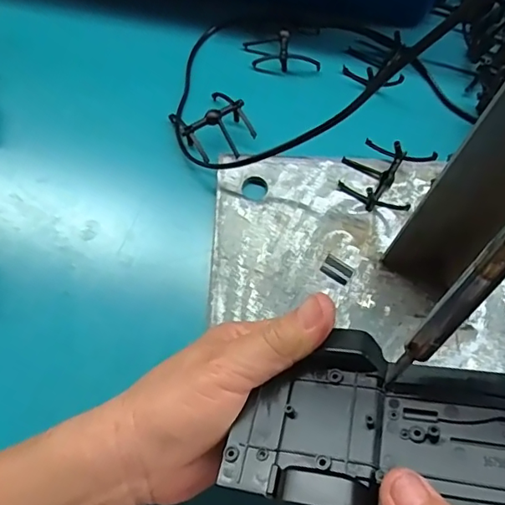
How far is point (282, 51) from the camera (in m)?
0.404
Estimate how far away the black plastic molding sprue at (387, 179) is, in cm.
36.0
